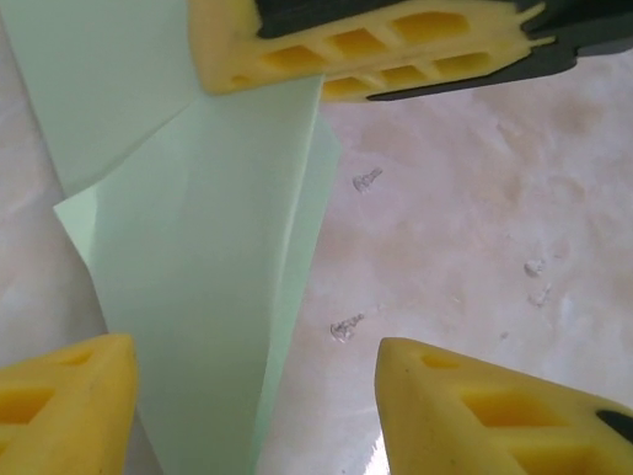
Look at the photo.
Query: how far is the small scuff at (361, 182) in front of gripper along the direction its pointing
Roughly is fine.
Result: 0.09 m forward.
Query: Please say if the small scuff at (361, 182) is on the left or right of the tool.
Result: Right, that's it.
